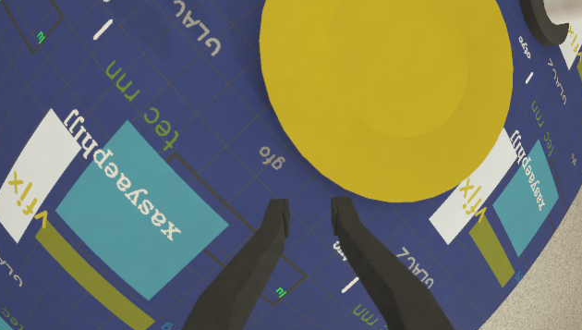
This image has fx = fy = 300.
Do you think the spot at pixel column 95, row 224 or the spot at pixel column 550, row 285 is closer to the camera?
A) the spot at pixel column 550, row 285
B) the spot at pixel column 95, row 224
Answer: B) the spot at pixel column 95, row 224
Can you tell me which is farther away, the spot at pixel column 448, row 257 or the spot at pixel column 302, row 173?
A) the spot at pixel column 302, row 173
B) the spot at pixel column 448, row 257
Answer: B) the spot at pixel column 448, row 257
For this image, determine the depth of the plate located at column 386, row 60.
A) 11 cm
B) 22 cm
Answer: B) 22 cm
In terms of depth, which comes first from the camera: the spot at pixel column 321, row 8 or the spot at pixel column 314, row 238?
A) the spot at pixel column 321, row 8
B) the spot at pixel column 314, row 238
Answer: A) the spot at pixel column 321, row 8
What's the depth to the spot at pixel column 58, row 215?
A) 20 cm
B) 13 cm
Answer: A) 20 cm
